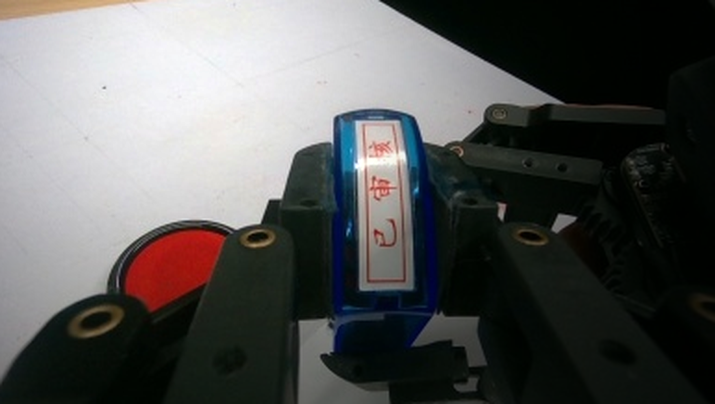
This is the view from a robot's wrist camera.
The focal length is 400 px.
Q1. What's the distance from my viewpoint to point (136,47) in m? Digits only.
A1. 0.319

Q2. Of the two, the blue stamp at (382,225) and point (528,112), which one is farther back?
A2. point (528,112)

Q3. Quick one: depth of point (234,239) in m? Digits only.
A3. 0.077

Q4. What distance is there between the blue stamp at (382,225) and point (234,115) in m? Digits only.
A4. 0.233

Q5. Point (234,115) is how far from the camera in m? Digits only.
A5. 0.292

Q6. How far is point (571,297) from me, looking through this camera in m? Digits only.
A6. 0.062

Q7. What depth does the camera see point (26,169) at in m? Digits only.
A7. 0.216

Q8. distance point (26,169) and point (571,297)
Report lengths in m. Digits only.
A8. 0.266

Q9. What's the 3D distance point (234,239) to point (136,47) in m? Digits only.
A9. 0.316

